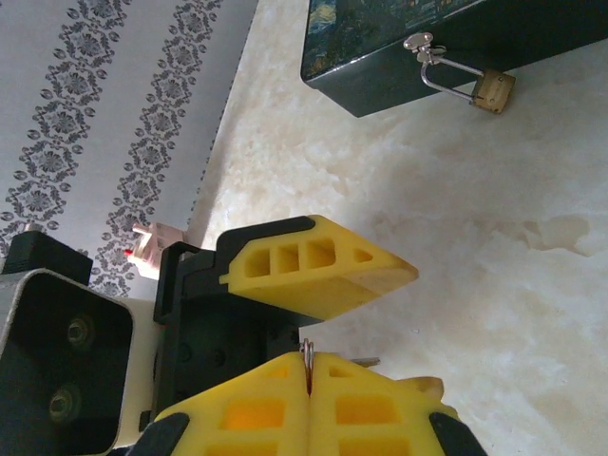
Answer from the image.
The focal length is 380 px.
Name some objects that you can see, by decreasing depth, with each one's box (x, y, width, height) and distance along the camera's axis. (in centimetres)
1. pink plastic object: [124, 222, 60, 58], 54.2 cm
2. dark green box: [301, 0, 307, 117], 31.6 cm
3. brass padlock: [471, 69, 45, 45], 29.4 cm

